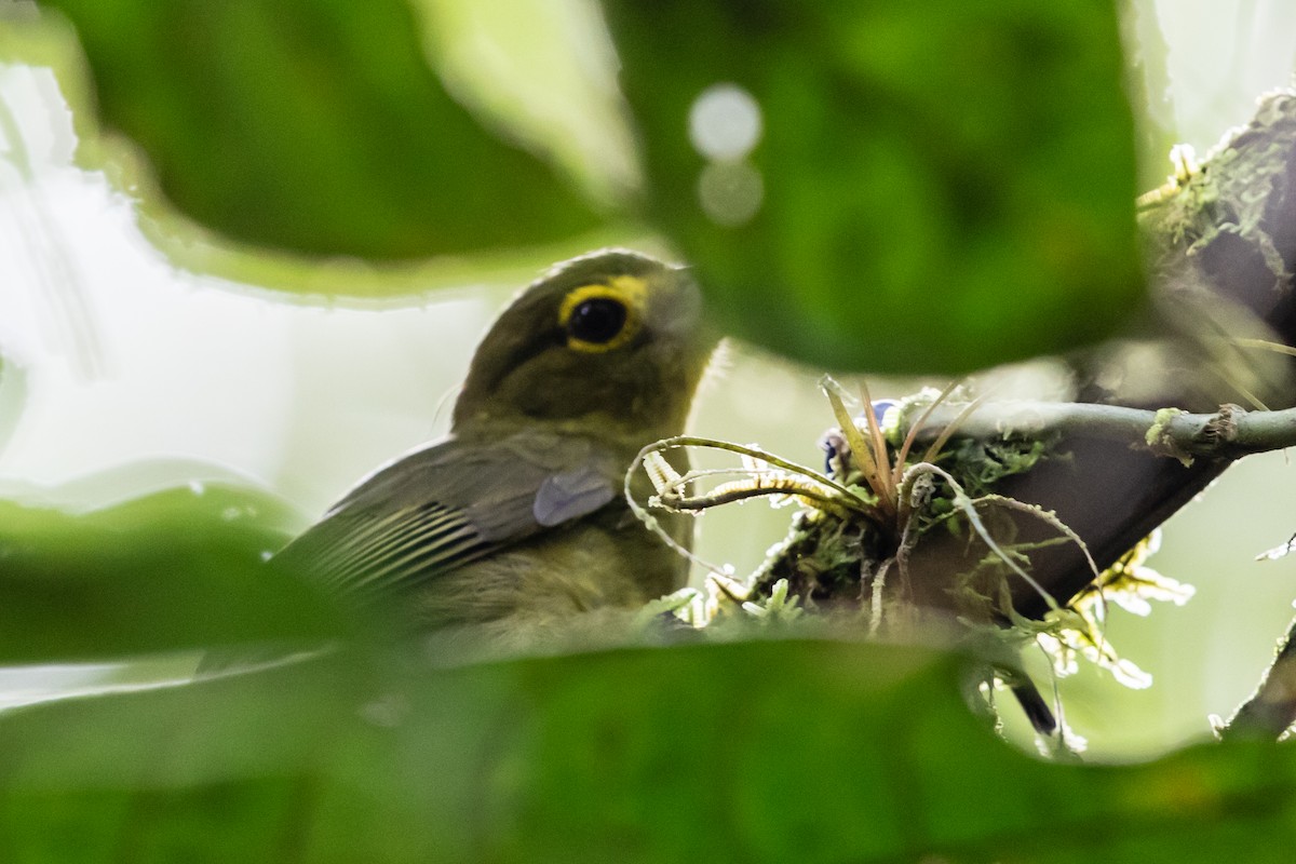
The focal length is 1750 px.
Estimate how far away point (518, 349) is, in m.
0.22
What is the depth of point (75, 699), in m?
0.09
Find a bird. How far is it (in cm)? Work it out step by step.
Location: (536, 462)
Edges: (403, 606), (694, 284)
Span in pixels = √((694 - 403)² + (606 - 284)²) = 434 px
True span ≈ 5.0 cm
Depth = focal length × true span / span in pixels = 1750 × 5.0 / 434 = 20.2 cm
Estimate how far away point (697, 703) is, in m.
0.10
